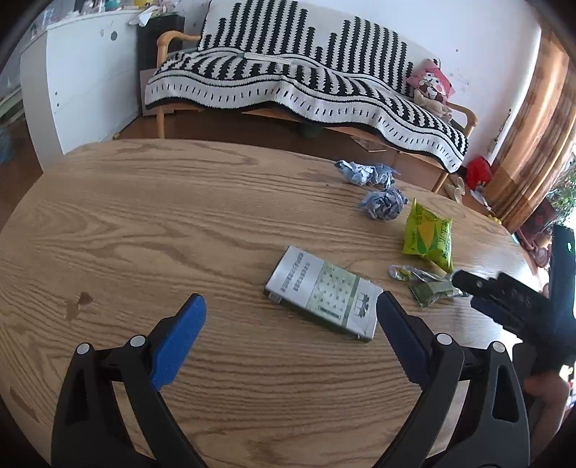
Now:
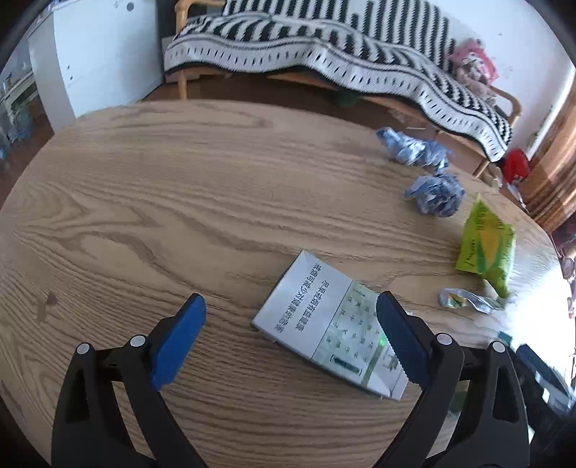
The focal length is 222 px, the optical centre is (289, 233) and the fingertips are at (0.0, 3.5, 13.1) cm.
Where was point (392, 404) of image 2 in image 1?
[369, 347]
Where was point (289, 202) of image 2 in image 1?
[275, 217]
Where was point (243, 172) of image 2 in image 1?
[240, 197]
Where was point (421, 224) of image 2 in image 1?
[372, 226]
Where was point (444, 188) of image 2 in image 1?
[386, 198]
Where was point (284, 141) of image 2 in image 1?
[267, 174]
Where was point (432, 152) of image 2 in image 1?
[379, 173]
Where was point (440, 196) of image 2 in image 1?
[384, 204]
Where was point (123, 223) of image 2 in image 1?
[153, 235]
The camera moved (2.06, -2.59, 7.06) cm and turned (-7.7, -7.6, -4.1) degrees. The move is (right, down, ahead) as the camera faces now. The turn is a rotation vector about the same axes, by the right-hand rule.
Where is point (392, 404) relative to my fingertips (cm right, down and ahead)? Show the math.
In image 1: (369, 347)
Lens distortion: too large to triangulate
Depth by eye ≈ 9.9 cm
Right of the camera ≈ 6.7 cm
Down from the camera ≈ 11.1 cm
From the fingertips = (right, down, depth) − fingertips = (6.7, 11.1, 9.9) − (0.0, 3.5, 13.1) = (6.7, 7.6, -3.2) cm
Between the fingers? no
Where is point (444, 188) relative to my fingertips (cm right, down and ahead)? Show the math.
In image 1: (386, 198)
Lens distortion: too large to triangulate
Depth by eye ≈ 15.9 cm
Right of the camera ≈ 13.8 cm
Down from the camera ≈ -4.0 cm
From the fingertips = (right, down, depth) − fingertips = (13.8, -4.0, 15.9) − (0.0, 3.5, 13.1) = (13.8, -7.5, 2.8) cm
Between the fingers? no
